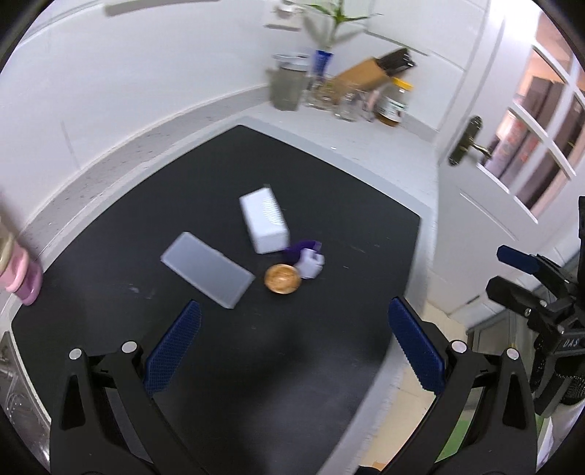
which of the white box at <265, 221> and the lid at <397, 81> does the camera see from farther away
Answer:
The lid
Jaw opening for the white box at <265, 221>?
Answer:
Around 0.042 m
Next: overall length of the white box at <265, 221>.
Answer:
Around 0.079 m
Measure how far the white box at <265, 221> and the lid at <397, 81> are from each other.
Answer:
Around 0.672 m
